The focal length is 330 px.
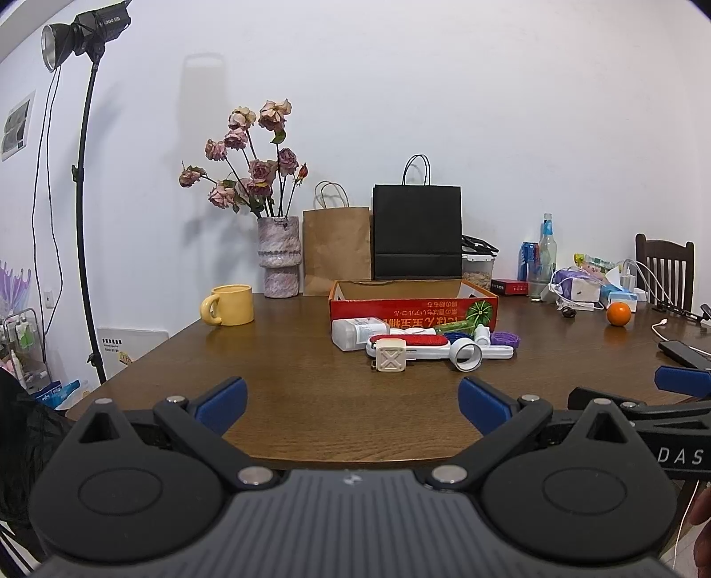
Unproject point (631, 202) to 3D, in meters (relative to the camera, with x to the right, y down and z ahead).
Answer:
(1.110, -0.378, 0.940)

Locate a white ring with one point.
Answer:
[468,355]

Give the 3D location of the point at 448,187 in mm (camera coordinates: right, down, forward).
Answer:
(269, -312, 887)

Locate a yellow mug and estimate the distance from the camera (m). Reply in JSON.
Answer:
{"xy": [229, 304], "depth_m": 0.683}

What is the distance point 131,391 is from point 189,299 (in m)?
0.79

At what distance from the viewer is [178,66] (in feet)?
3.01

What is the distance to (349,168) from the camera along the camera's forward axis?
99.0 centimetres

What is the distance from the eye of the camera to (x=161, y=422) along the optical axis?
7.7 centimetres

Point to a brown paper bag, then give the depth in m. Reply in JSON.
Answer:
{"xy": [336, 251], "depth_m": 0.980}

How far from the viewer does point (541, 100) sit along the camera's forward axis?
2.947 ft

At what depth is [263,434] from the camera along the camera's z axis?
12.56 inches

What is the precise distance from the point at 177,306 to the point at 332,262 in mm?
618

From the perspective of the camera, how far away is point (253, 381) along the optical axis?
437 mm

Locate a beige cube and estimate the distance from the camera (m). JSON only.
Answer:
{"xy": [391, 358], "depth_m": 0.462}

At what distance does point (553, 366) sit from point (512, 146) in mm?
824

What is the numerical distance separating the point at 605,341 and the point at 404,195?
0.65 metres

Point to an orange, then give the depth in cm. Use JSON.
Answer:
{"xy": [619, 313], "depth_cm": 58.8}

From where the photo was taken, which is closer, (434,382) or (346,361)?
(434,382)

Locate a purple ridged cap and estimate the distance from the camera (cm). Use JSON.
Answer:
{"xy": [505, 339], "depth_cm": 52.7}

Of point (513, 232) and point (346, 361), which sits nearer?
point (346, 361)

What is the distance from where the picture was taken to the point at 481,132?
3.092 feet

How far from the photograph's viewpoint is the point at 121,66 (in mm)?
907

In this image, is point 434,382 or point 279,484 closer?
point 279,484
